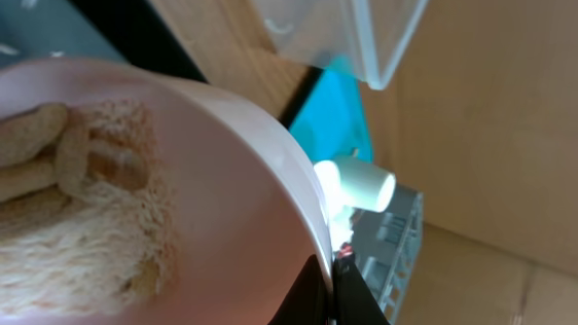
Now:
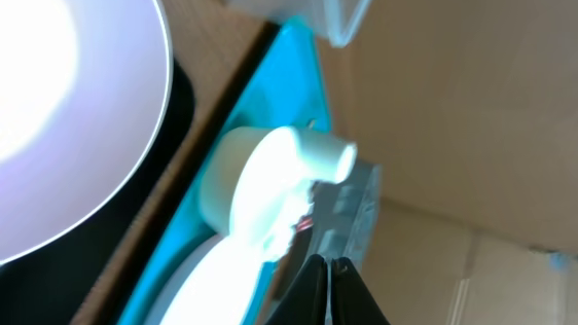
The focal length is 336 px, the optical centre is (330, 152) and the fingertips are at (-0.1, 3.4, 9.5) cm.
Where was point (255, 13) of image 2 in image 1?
[301, 59]
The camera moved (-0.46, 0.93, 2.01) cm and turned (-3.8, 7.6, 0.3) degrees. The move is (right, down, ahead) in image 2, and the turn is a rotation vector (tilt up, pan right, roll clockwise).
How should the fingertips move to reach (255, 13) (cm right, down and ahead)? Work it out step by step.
In image 1: (301, 59)
Lens distortion: small
Without the rotation = (301, 59) rotated by (3.8, -7.6, -0.3) degrees = (254, 33)
Parallax in y = 33 - 13 = 20 px
Pixels from centre = 33 - 152 = -119 px
Depth = (focal length * move down - pixels from centre * move ahead) / parallax = (336 * 0.93 - (-119) * 2.01) / 20 = (312.48 - (-239.19)) / 20 = 551.67 / 20 = 27.6 cm
Right of the camera = (x - centre x) * depth / focal length = (255 - 330) * 27.6 / 336 = -6.2 cm
Down from the camera = (y - centre y) * depth / focal length = (13 - 152) * 27.6 / 336 = -11.4 cm
Offset = (right, down, depth) - fingertips = (-6.2, -11.4, 27.6) - (-0.1, 3.4, 9.5) = (-6.1, -14.8, 18.1) cm
Would the fingertips close on that exact spot? no
